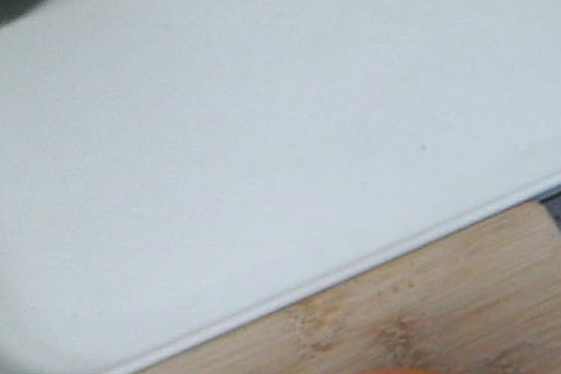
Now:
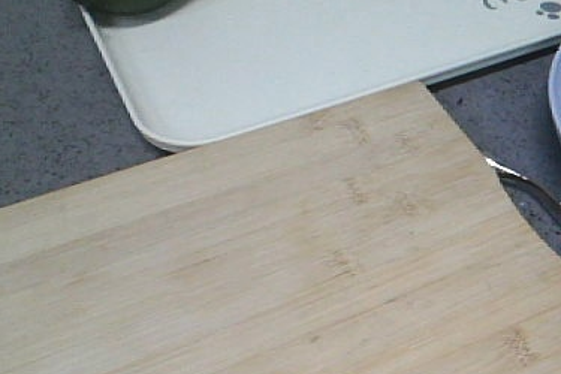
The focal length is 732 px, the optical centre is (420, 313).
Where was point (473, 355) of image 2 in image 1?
out of view
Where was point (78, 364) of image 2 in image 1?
out of view
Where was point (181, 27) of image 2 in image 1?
[74, 32]
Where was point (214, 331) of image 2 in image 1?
out of view
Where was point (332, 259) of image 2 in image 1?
out of view
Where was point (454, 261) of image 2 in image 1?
out of view
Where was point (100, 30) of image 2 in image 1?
out of view
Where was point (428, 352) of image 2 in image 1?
out of view
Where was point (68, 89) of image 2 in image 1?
out of view
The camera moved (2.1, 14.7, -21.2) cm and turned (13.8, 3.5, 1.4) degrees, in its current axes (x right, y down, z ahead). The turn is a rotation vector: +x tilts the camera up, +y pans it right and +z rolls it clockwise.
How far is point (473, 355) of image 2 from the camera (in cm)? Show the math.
Match in image 1: out of view, so can't triangulate
Estimated depth ≈ 30.8 cm
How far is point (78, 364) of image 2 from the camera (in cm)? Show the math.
Match in image 1: out of view, so can't triangulate
Estimated depth ≈ 29.8 cm
